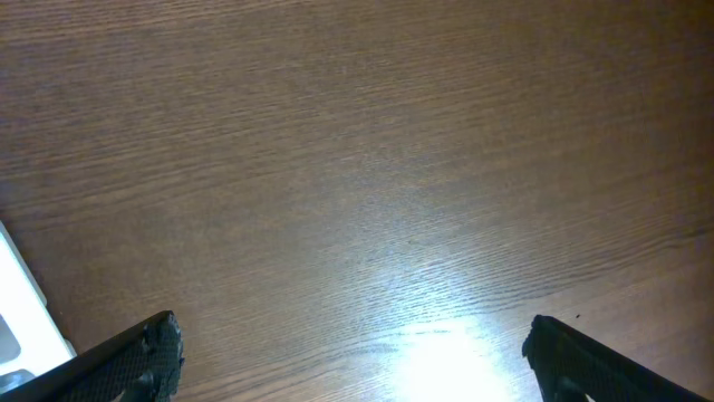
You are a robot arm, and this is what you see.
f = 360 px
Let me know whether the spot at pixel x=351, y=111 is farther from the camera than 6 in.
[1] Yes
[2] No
1

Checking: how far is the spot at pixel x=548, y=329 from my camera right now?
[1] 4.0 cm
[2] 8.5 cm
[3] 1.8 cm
2

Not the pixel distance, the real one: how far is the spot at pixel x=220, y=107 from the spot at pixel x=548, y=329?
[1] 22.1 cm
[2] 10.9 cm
1

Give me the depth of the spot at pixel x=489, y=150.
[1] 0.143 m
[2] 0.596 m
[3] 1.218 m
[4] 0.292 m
4

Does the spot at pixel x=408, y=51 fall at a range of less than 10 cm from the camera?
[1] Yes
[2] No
2

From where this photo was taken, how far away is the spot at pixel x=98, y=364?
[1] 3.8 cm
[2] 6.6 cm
2

